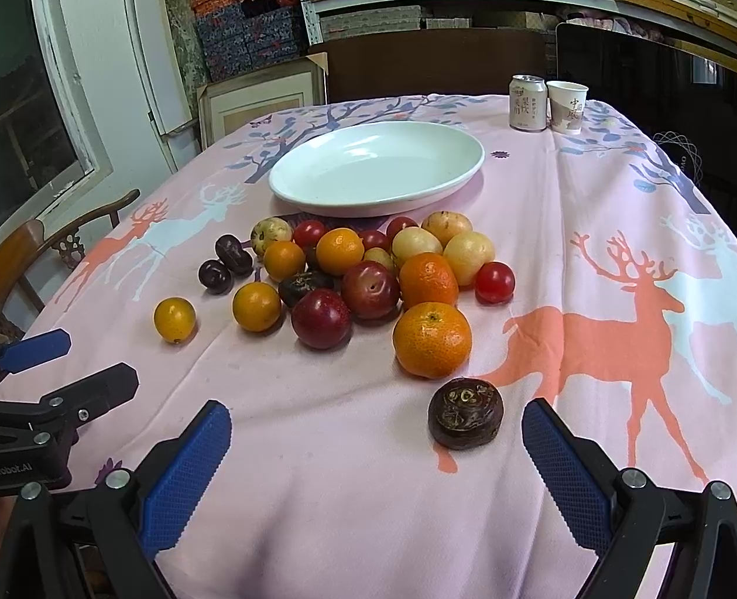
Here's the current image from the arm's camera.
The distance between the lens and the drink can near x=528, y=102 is 47.2 centimetres.
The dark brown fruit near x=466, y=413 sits 17.4 centimetres from the camera.
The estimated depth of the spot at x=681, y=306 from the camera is 20.9 centimetres.
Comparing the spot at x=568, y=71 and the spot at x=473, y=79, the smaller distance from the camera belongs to the spot at x=568, y=71.
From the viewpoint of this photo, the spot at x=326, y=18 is 110.3 centimetres away.
